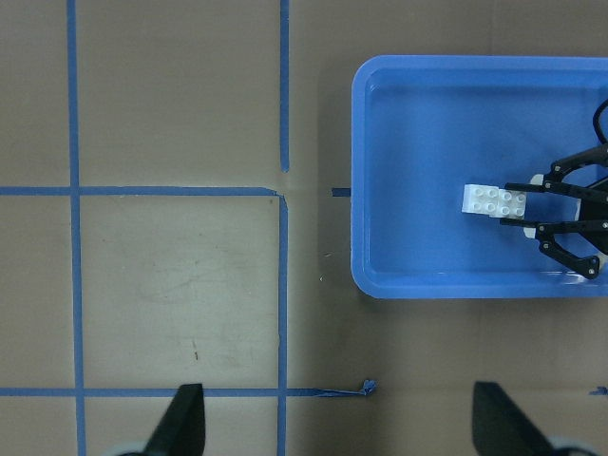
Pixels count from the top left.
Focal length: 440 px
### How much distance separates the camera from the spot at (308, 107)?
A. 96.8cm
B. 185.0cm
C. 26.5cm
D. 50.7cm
D.

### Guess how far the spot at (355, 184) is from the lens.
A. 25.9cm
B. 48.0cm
B.

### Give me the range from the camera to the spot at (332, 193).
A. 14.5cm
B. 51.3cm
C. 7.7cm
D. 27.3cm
B.

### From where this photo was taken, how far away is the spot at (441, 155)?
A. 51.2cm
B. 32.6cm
A.

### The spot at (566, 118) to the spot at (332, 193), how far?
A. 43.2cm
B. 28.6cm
B.

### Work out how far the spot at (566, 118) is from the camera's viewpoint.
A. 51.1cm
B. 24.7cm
A.

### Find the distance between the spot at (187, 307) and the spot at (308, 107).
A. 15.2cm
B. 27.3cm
B.

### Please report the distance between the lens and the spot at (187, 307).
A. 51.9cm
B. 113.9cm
A.

